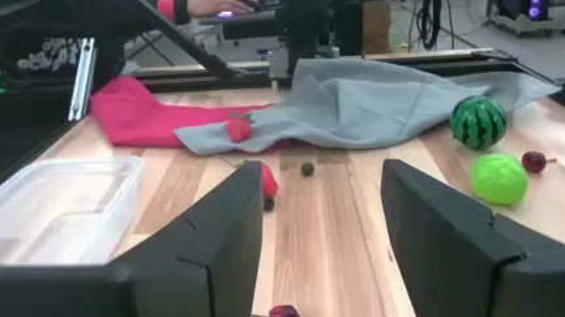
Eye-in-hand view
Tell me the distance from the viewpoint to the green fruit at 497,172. The green fruit at 497,172 sits about 38.5 cm away.
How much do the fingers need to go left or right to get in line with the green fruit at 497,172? I'd say 18.4 cm right.
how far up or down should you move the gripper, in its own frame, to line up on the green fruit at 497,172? It's 13.9 cm down in the gripper's frame.
